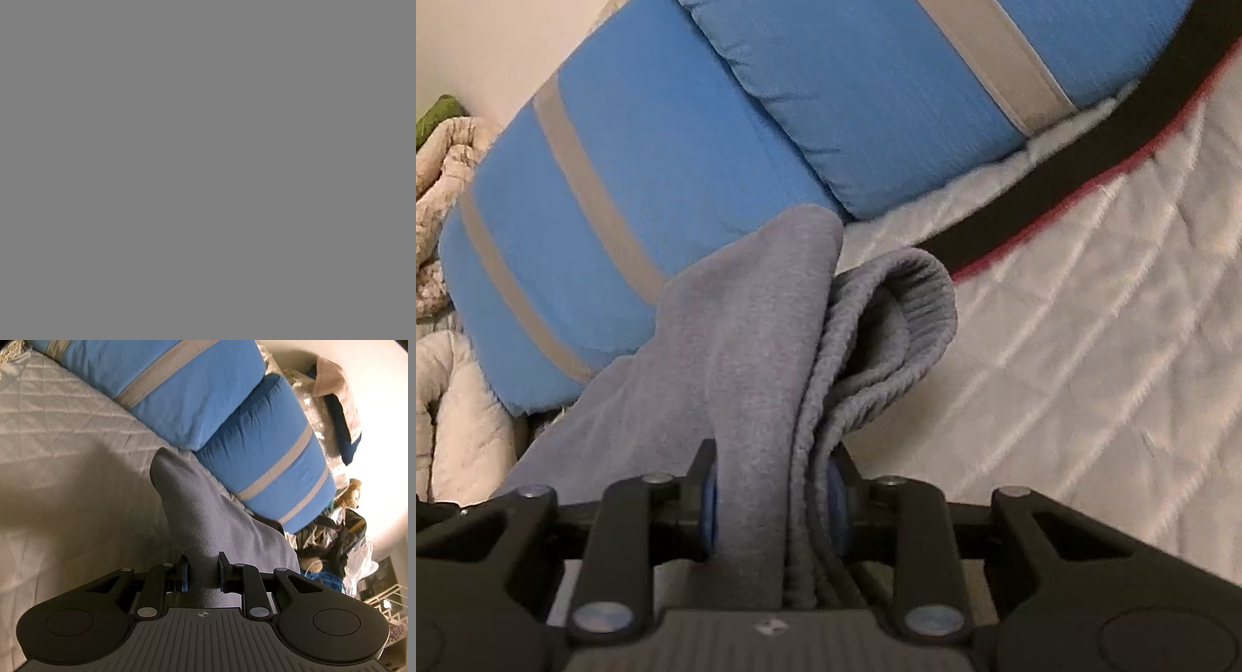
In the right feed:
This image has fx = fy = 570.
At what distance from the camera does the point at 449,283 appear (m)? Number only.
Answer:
0.693
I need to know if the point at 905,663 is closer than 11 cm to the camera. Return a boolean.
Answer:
true
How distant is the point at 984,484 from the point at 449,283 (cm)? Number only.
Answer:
78.4
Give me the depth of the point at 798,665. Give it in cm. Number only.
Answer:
5.0
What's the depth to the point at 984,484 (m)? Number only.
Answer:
0.235
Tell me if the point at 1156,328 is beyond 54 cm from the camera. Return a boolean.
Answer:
false
